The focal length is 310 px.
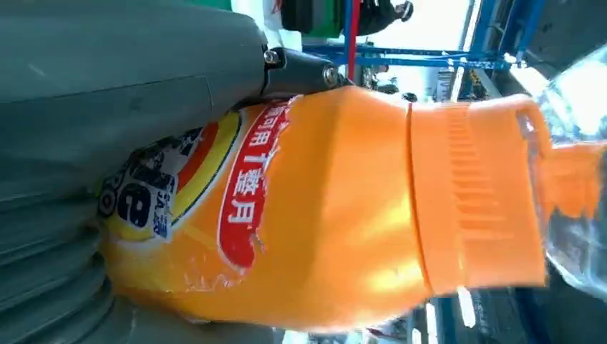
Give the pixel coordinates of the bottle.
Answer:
[336,215]

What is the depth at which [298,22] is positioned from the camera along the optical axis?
932mm

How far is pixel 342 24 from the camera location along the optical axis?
219.8 cm
